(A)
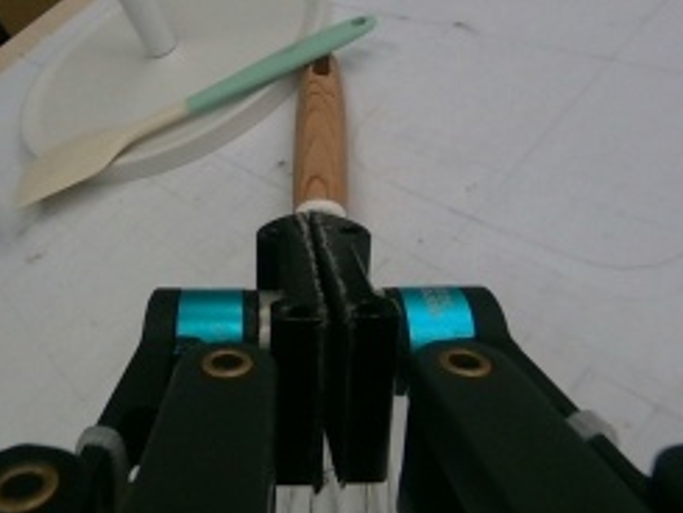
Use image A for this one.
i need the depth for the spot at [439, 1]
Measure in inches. 13
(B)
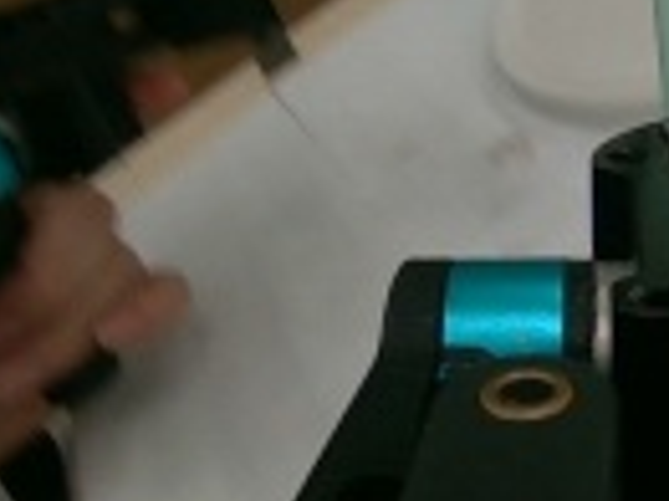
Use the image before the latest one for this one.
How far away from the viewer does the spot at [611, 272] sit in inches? 8
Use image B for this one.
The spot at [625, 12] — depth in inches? 14
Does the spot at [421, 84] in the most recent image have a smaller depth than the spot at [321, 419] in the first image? No
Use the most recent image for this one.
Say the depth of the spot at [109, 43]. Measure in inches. 13
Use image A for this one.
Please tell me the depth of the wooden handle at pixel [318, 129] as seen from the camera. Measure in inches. 10
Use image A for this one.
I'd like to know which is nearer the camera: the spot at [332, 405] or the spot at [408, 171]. spot at [332, 405]
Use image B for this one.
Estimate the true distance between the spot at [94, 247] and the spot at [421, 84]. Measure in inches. 6
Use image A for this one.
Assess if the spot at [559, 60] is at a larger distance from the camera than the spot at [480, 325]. Yes
